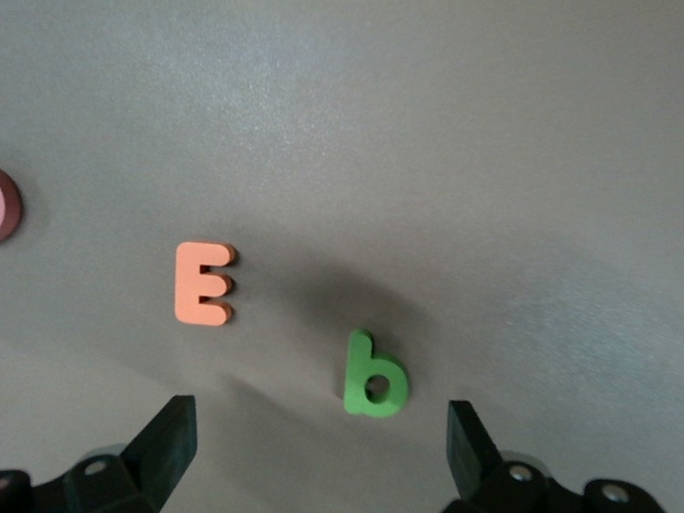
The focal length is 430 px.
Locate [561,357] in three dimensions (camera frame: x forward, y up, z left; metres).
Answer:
(0.175, -0.042, -0.091)

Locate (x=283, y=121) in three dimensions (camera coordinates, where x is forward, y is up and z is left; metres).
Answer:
(0.166, 0.052, 0.023)

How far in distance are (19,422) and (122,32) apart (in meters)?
0.171

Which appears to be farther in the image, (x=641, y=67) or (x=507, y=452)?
(x=507, y=452)

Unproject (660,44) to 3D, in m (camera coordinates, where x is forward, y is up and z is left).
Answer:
(0.156, 0.079, -0.118)

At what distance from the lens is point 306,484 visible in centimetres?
18.7

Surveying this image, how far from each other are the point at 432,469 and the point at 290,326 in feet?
0.289

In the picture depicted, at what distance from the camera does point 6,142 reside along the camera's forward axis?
172 mm

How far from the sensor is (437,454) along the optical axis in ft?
0.600

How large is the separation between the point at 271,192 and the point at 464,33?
0.311ft

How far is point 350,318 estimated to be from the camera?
0.576 ft

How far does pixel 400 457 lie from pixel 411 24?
17.5 cm

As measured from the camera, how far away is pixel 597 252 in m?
0.168

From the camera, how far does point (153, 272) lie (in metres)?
0.177

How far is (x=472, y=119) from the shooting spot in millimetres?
163

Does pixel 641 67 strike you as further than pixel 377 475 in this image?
No

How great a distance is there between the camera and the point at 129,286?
7.00 inches

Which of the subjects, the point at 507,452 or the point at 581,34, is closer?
the point at 581,34

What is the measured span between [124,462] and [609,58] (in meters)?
0.208

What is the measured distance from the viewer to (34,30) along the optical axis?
16.6cm

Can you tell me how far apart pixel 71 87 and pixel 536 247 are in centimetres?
19.4
